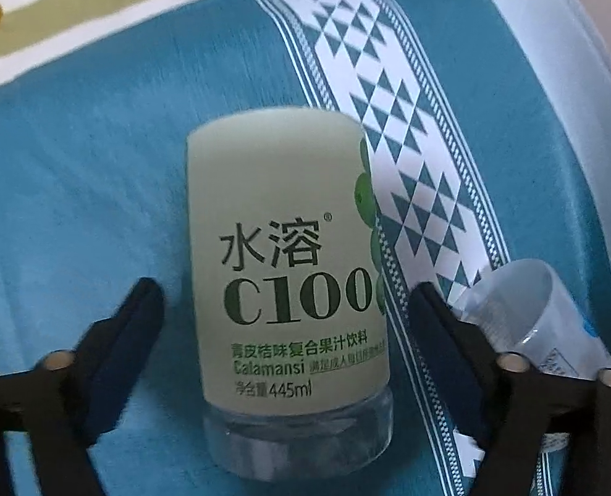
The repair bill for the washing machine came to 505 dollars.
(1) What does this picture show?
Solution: It shows a labelled drink bottle and a clear plastic cup on a blue-teal patterned cloth, with dark gripper fingers at the edges.
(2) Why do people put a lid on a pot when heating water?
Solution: A lid keeps the heat in, so the water boils sooner.
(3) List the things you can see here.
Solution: Bottle, clear cup, patterned cloth, gripper fingers
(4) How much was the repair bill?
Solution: 505 dollars
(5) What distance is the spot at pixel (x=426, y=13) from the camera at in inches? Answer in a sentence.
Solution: It's 6.9 in away.
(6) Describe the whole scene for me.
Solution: A clear bottle with a pale green C100 label lies on a blue-teal cloth that has a white band of diamond shapes. A clear plastic cup is tipped on its side to the right. Dark gripper fingers reach in from the left and right edges.
